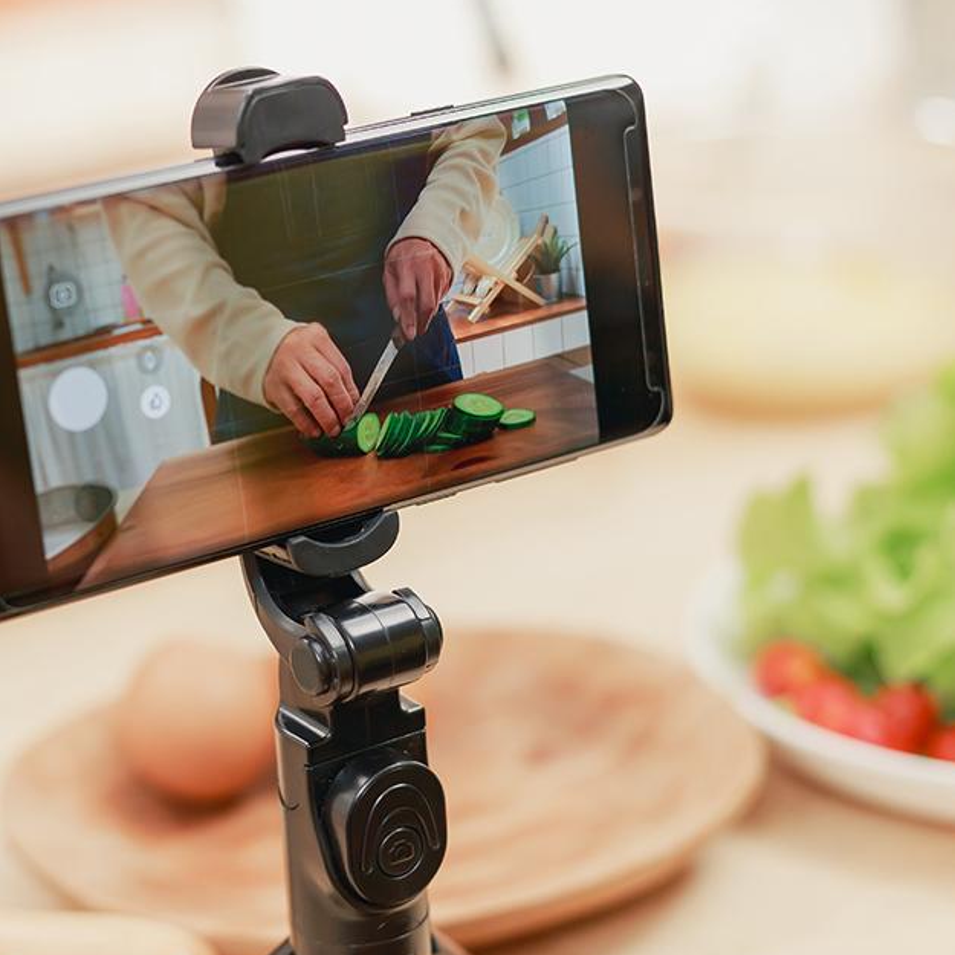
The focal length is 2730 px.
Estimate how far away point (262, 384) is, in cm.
62.2
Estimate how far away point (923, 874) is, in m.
0.80
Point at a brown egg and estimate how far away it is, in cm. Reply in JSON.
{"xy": [199, 720], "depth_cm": 81.3}
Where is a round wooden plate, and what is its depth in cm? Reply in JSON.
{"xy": [505, 763], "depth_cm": 84.2}
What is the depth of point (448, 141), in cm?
63.0
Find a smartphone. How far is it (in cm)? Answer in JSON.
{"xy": [286, 335], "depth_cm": 61.9}
